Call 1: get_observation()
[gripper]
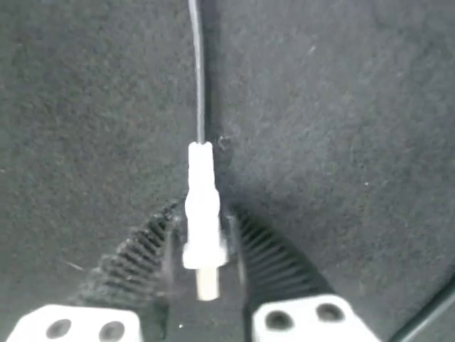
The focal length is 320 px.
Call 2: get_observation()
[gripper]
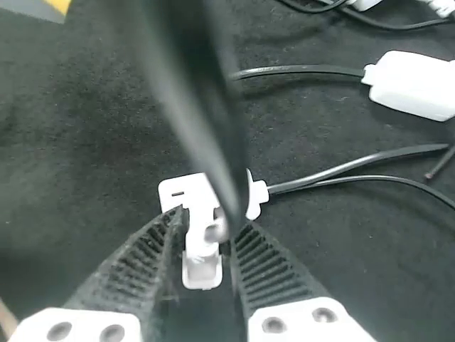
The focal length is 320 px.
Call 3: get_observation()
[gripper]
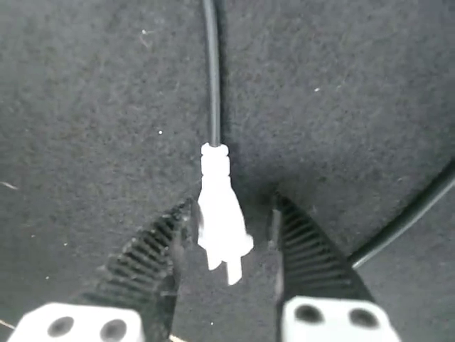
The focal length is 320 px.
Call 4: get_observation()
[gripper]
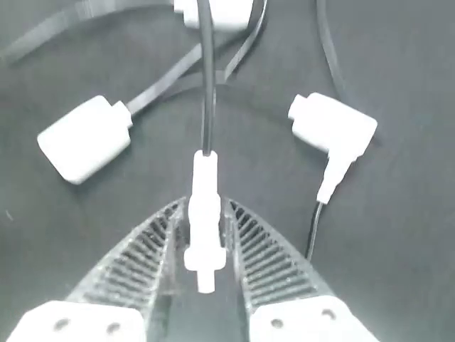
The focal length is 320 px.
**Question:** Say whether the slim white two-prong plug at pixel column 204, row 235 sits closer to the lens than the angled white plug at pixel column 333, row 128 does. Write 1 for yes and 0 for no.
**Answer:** 1

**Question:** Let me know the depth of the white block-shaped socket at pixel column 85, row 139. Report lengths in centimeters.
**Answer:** 20.9

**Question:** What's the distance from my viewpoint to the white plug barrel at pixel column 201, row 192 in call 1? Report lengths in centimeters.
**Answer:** 10.2

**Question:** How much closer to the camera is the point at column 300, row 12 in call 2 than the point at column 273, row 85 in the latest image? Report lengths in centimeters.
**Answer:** 3.8

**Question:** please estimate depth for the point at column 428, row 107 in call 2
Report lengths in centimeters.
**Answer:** 18.7

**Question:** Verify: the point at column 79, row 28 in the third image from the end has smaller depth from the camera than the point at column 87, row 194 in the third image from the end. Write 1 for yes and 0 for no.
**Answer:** 0

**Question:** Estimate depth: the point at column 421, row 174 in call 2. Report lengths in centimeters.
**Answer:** 18.9

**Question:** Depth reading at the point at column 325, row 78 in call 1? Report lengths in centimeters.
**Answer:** 10.2

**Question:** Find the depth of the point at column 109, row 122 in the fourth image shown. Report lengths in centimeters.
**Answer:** 21.4

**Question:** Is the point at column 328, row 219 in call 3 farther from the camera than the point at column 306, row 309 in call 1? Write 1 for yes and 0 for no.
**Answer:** 1

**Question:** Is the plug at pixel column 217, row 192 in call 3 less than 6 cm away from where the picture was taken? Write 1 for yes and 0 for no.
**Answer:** 0

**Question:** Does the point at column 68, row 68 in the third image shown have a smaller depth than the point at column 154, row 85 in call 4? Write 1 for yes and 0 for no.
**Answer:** 1

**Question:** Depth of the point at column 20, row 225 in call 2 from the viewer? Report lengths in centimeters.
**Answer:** 17.5

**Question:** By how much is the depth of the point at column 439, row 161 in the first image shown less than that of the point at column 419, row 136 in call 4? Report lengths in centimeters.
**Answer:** 14.7

